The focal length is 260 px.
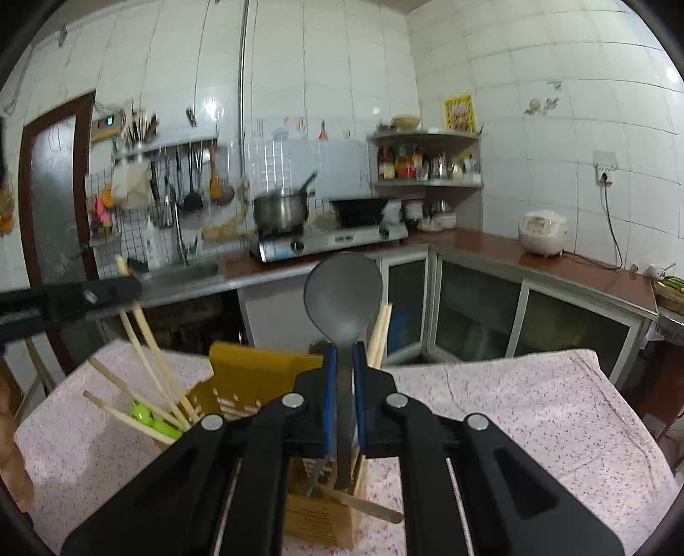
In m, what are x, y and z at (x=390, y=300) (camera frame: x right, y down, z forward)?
(0.229, 0.095, 1.248)

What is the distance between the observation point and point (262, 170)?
1329 millimetres

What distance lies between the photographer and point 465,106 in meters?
1.359

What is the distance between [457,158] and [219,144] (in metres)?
1.439

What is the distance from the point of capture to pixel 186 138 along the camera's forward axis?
0.992 meters

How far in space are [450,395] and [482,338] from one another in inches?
38.01

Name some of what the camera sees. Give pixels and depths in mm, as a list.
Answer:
- grey spoon (343,294): 125 mm
- holder (256,364): 180 mm

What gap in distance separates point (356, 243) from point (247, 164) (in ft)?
2.516

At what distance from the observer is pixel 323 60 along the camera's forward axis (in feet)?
4.161

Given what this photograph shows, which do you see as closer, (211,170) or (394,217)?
(211,170)

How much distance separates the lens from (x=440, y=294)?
1320mm

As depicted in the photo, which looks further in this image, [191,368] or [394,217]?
[394,217]

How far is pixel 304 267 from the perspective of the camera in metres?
0.962

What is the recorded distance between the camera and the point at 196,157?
1.078 meters

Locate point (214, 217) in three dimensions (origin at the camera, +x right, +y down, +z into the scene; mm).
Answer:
(-679, -337, 1253)

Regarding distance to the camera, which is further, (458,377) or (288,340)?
(288,340)

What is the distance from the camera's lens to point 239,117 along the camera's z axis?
116.6 centimetres

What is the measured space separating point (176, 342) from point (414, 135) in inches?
71.01
